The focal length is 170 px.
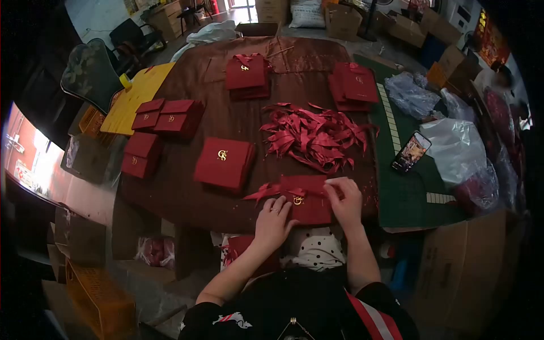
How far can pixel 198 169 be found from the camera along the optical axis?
0.487m

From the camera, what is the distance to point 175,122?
20.91 inches

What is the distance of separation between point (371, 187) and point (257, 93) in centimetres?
52.6

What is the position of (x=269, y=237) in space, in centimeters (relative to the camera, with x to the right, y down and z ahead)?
(-0.5, 15.4, 38.1)

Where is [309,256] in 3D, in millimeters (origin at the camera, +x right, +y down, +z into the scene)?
(122, 274, 499)

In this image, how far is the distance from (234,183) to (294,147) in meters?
0.209

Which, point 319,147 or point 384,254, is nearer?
point 319,147

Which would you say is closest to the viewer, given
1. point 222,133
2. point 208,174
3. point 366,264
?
point 366,264

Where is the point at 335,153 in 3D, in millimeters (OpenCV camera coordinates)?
(193, -50, 498)

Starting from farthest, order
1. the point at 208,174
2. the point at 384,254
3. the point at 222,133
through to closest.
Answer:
the point at 384,254 > the point at 222,133 > the point at 208,174

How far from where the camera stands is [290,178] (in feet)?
1.641

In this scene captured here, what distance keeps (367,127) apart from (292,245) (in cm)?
49.5

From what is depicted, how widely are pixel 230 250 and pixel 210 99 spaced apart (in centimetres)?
56.1

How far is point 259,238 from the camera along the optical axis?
391 mm

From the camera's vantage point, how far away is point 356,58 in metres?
0.738

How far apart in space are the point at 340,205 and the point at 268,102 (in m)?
0.447

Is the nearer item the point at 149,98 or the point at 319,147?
the point at 319,147

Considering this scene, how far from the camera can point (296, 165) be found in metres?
0.517

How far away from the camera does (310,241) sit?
0.514 meters

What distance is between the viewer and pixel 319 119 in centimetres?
53.0

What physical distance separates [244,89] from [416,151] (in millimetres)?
653

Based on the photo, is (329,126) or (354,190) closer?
(354,190)

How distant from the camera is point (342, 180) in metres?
0.377
